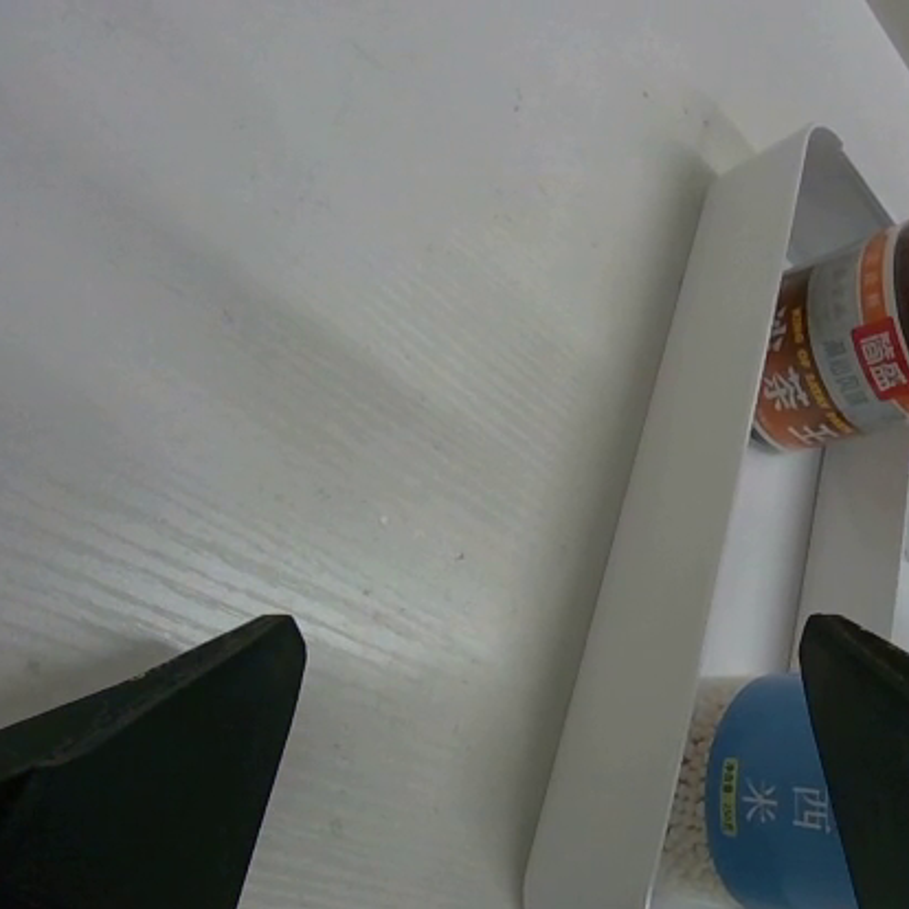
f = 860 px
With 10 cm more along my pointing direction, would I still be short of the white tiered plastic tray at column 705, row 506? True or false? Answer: False.
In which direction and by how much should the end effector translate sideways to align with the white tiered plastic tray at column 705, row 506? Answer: Right by 3.9 cm.
